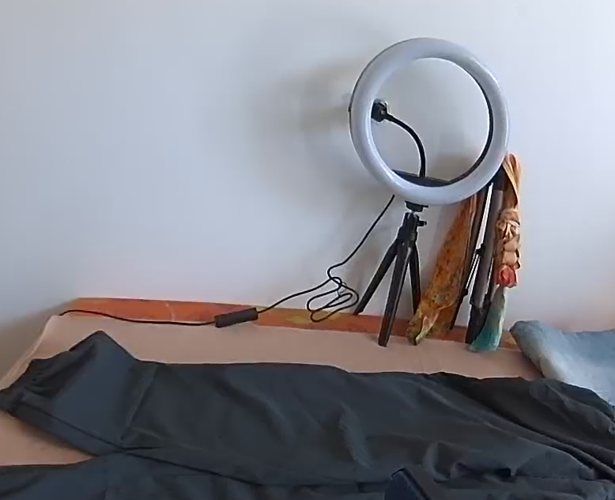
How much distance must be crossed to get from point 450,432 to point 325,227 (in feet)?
1.357

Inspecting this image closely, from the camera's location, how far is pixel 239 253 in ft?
2.725

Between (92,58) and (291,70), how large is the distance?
1.077 feet

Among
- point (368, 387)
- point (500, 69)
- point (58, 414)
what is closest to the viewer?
point (58, 414)

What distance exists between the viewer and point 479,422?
52.6 cm

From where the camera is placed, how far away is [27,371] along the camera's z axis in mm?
541

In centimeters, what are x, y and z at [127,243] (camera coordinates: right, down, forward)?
(-31.3, -1.6, 81.5)

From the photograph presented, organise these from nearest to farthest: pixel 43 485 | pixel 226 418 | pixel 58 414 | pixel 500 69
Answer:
1. pixel 43 485
2. pixel 58 414
3. pixel 226 418
4. pixel 500 69

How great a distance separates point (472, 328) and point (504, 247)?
0.488 ft

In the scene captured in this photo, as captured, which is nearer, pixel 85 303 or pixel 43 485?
pixel 43 485

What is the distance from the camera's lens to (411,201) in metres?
0.737

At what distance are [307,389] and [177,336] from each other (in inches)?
9.69

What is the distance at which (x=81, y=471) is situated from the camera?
0.394 m

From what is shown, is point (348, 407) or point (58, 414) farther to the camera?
point (348, 407)

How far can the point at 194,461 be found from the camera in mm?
440

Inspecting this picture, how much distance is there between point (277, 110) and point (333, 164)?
0.126 meters

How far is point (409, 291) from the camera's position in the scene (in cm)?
84.1

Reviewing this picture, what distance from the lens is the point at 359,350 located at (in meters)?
0.736

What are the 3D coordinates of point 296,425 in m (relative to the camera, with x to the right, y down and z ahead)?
(-0.008, 0.191, 0.515)

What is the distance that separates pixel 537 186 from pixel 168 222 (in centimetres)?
65.2

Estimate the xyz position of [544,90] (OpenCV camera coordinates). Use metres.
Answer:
(0.424, -0.283, 0.747)

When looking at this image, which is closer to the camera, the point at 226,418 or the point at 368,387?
the point at 226,418

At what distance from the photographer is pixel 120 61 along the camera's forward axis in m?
0.724
